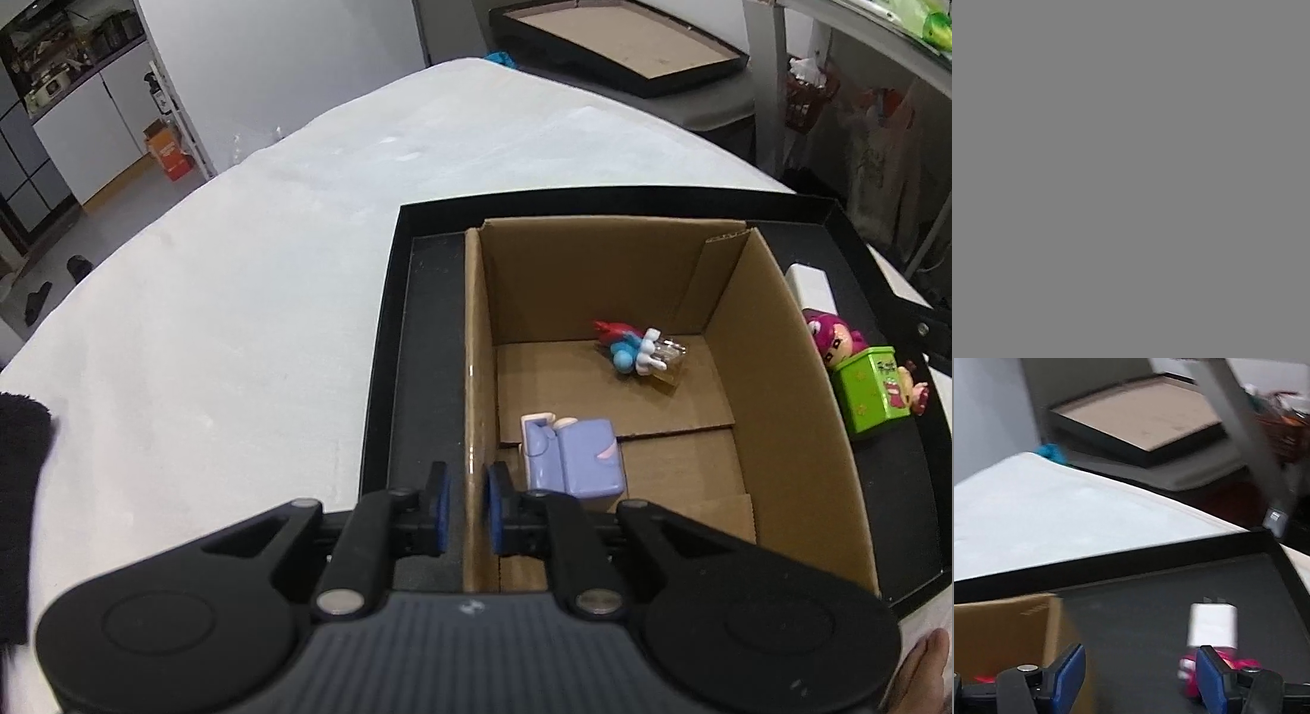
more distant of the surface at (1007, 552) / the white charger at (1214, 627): The surface at (1007, 552)
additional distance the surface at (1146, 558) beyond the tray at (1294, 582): 6cm
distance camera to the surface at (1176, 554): 37cm
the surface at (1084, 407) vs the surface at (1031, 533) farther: The surface at (1084, 407)
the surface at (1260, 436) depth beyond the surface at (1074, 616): 19cm
